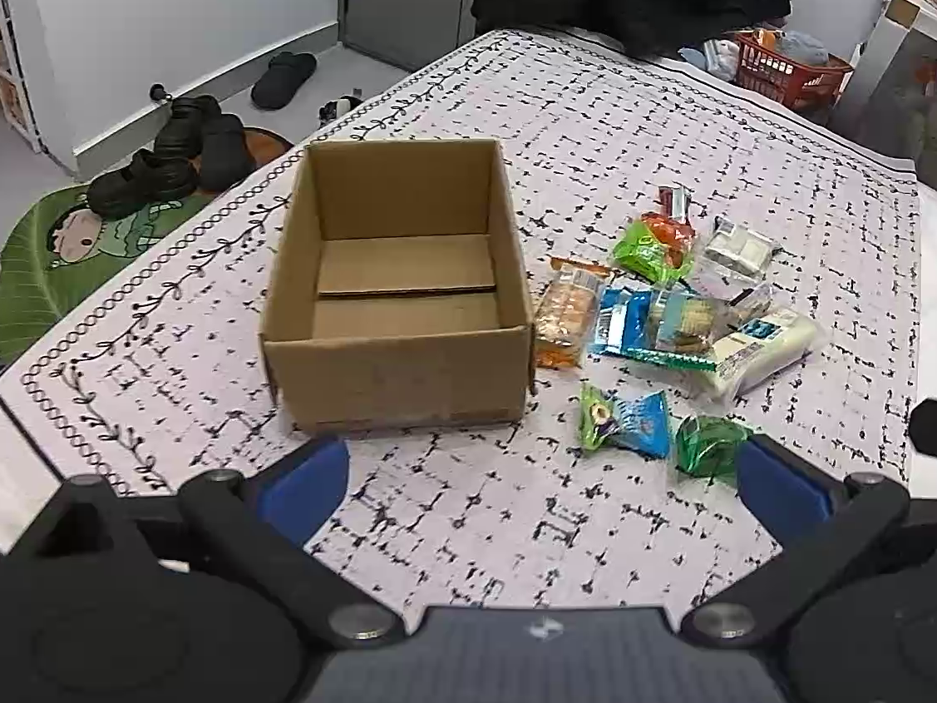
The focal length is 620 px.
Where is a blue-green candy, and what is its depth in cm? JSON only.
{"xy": [624, 418], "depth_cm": 37.2}
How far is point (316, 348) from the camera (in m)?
0.30
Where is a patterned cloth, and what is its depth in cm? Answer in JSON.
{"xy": [633, 111], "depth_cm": 68.6}
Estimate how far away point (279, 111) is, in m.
1.40
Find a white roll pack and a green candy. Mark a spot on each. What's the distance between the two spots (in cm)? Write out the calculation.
White roll pack: pixel (766, 348), depth: about 41.8 cm
Green candy: pixel (707, 444), depth: about 35.8 cm
Offset across the image: about 7.9 cm
Depth offset = 41.8 - 35.8 = 6.0 cm
Total distance = sqrt(offset across the image^2 + depth offset^2) = sqrt(7.9^2 + 6.0^2) = 9.9 cm
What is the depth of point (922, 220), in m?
0.64
